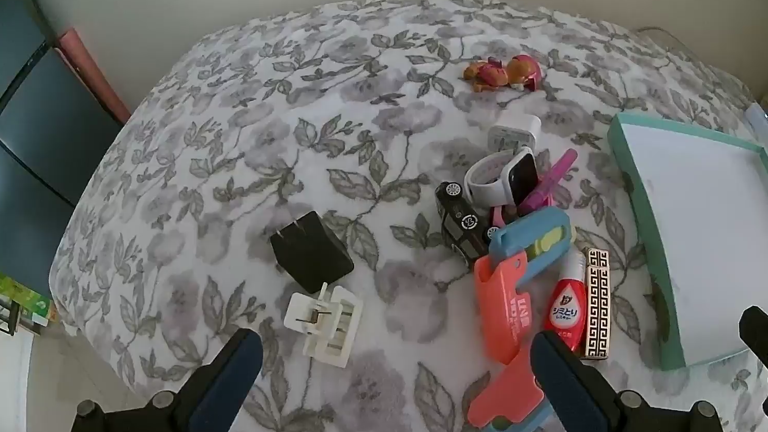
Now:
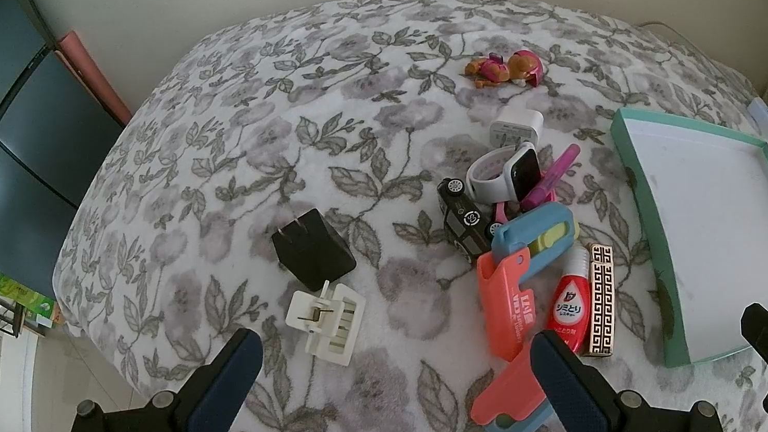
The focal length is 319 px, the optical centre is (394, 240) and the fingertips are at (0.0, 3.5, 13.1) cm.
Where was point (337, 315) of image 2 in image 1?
[335, 317]
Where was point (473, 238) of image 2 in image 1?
[470, 241]
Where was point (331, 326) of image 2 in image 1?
[329, 328]
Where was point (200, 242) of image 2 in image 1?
[198, 243]
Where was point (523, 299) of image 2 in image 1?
[520, 302]
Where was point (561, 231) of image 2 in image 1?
[558, 235]
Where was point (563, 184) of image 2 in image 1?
[561, 189]
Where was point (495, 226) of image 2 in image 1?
[493, 230]
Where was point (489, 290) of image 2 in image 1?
[486, 293]
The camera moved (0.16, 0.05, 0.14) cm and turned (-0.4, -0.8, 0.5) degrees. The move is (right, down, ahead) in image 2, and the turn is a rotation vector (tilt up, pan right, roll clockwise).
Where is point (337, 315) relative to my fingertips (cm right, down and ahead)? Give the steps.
Same point in image 1: (335, 317)
Lens distortion: small
Without the rotation = (335, 317) rotated by (0.4, 0.8, -0.5) degrees = (340, 315)
Disparity in x = 340 - 337 = 3 px, too small to triangulate
Depth ~ 18.8 cm
Right of the camera ~ -3.4 cm
Down from the camera ~ 4.6 cm
From the fingertips = (right, down, depth) - fingertips = (-3.4, 4.6, 18.8) - (0.0, 3.5, 13.1) = (-3.4, 1.1, 5.7) cm
Would the fingertips close on that exact spot? no
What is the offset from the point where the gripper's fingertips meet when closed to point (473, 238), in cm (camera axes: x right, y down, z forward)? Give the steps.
Same point in image 1: (470, 241)
Lens distortion: small
Without the rotation = (470, 241) rotated by (0.4, 0.8, -0.5) degrees = (475, 238)
Disparity in x = 475 - 473 = 2 px, too small to triangulate
Depth ~ 20.4 cm
Right of the camera ~ 5.2 cm
Down from the camera ~ -0.2 cm
From the fingertips = (right, down, depth) - fingertips = (5.2, -0.2, 20.4) - (0.0, 3.5, 13.1) = (5.2, -3.7, 7.3) cm
Would the fingertips close on that exact spot? no
